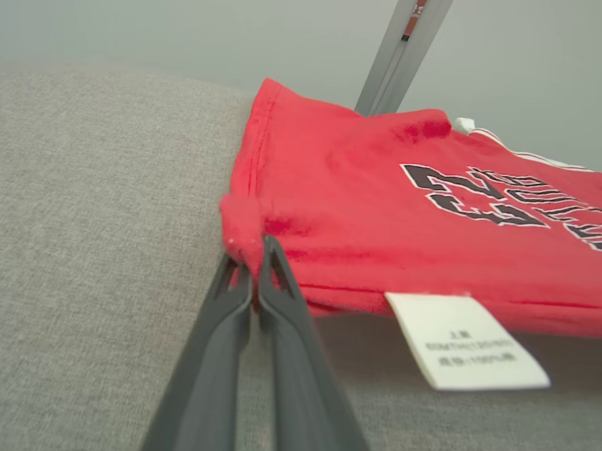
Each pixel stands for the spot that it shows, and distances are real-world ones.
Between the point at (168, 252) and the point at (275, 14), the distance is 558 millimetres.
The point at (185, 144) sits 254 millimetres from the camera.
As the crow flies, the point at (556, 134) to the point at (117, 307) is 866 millimetres.
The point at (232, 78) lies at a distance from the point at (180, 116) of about 416 millimetres.
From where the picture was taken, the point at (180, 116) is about 287 millimetres away.
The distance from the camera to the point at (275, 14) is 594 millimetres.
